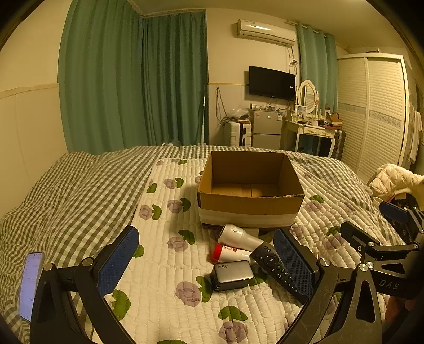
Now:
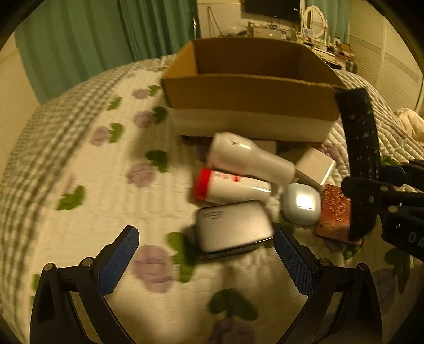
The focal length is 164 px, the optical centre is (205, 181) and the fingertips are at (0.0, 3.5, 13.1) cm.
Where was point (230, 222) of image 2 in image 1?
[231, 270]
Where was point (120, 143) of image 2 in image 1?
[160, 221]
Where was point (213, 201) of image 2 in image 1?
[221, 261]
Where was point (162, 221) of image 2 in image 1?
[192, 270]
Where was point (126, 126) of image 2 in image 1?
[162, 209]
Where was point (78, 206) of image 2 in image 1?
[140, 257]
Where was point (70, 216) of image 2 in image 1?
[136, 262]
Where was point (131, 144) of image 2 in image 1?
[168, 223]
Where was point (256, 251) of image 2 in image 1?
[245, 288]
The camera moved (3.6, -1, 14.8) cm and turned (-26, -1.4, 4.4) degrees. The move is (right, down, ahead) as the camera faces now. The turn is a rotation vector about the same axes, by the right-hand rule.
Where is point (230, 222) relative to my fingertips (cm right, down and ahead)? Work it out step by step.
Same point in image 1: (231, 270)
Lens distortion: too large to triangulate
Estimated depth ≈ 13.2 cm
Right of the camera = (x - centre x) × depth / focal length = (230 - 205) × 13.2 / 164 = 2.0 cm
Down from the camera = (y - centre y) × depth / focal length = (222 - 181) × 13.2 / 164 = 3.3 cm
Offset = (right, down, depth) - fingertips = (2.0, 3.3, 13.2) - (0.0, 3.5, 13.1) = (2.0, -0.2, 0.1) cm
Between the fingers? maybe
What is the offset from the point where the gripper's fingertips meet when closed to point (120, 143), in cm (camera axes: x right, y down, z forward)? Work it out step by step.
Same point in image 1: (160, 221)
Lens distortion: too large to triangulate
Estimated depth ≈ 22.2 cm
Right of the camera ≈ -13.0 cm
Down from the camera ≈ -5.8 cm
Offset = (right, down, depth) - fingertips = (-13.0, -5.8, 22.2) - (0.0, 3.5, 13.1) = (-13.0, -9.3, 9.1) cm
Between the fingers? no
